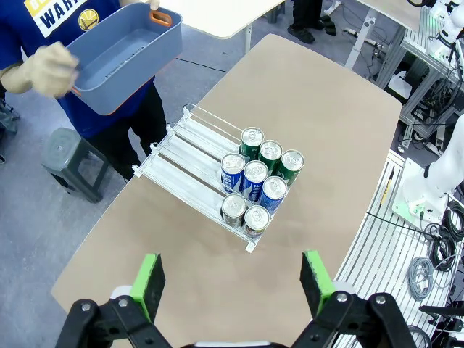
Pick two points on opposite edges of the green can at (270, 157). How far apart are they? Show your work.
True size ≈ 4.6 cm
Opposite edges: (259, 152), (278, 161)
Size in the image = sqrt((278 - 259)^2 + (161 - 152)^2) = 21 px
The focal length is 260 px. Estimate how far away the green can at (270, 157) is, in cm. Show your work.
Distance = focal length * true size / size in the image = 260 * 4.6 / 21 = 57.0 cm
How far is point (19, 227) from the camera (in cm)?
145.6
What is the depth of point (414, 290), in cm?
67.3
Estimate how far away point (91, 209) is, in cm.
155.7
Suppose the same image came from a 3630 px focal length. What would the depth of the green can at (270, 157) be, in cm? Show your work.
Distance = focal length * true size / size in the image = 3630 * 4.6 / 21 = 795.1 cm
